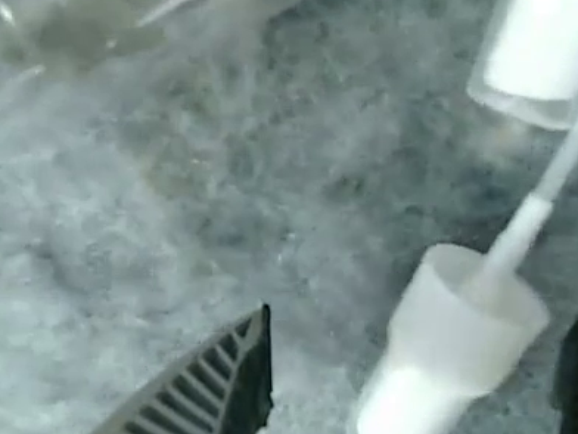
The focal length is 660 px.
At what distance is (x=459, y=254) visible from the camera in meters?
0.118

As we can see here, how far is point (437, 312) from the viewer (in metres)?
0.108

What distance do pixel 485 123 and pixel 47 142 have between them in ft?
0.264

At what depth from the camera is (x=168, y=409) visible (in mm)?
102

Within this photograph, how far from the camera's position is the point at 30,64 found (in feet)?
0.411

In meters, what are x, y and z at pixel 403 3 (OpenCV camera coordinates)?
(0.019, -0.035, 0.112)

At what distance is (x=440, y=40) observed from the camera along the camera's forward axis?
4.46 inches

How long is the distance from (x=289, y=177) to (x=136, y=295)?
41 mm

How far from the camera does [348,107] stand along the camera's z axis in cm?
11.9

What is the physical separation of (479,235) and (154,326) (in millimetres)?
68

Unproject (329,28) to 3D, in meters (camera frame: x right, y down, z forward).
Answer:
(0.007, -0.032, 0.115)

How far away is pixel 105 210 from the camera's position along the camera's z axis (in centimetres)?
13.2

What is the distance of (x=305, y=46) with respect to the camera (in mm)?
117

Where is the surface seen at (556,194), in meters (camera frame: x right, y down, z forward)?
(0.048, -0.004, 0.118)

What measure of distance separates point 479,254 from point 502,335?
0.067 feet

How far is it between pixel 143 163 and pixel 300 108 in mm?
31

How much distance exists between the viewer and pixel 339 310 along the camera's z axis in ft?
0.431

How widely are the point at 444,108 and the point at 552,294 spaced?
4.1cm
